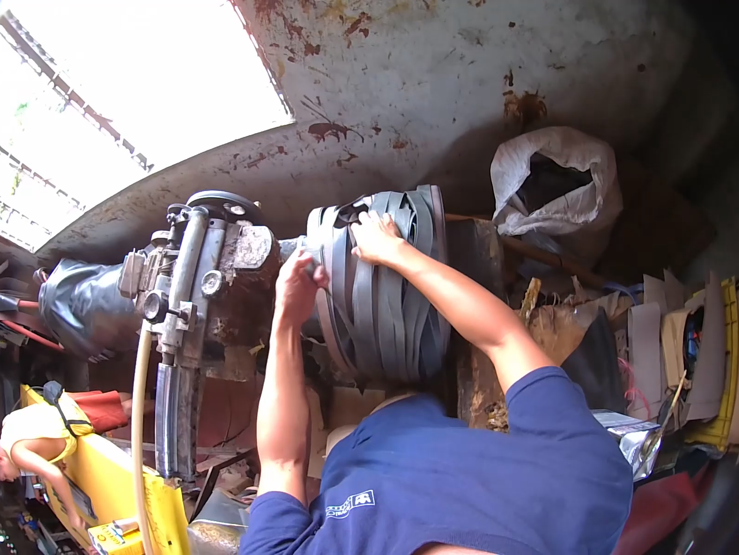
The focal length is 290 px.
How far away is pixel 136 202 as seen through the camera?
3.134 feet

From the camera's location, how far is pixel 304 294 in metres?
0.44

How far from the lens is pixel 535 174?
0.70 metres

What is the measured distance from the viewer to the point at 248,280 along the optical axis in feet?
2.06

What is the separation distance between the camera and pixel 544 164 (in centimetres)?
68.2

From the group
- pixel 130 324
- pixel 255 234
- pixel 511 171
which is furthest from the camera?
pixel 130 324

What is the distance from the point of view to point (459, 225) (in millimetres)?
677

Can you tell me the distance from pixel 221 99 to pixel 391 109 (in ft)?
1.95

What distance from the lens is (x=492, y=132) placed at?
2.662 feet

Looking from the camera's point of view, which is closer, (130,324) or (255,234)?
(255,234)

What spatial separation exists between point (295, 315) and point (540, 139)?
30.84 inches

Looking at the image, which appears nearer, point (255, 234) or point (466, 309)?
point (466, 309)

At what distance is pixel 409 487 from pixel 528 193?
0.79m

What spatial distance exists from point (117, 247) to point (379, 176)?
158.8 centimetres

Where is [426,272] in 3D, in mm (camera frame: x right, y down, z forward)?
(84, -7, 415)

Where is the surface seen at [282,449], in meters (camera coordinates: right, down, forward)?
(-0.114, 0.233, 0.323)

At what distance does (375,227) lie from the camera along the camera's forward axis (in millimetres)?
512

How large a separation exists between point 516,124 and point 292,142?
743mm

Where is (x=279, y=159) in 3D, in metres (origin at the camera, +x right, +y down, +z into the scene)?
(-0.304, -0.409, 0.889)

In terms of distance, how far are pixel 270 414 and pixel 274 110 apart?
82.4cm

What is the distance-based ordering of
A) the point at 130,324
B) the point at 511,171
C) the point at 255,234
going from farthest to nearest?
1. the point at 130,324
2. the point at 511,171
3. the point at 255,234

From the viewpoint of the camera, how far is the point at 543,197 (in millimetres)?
709

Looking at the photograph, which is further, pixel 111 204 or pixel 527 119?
pixel 111 204
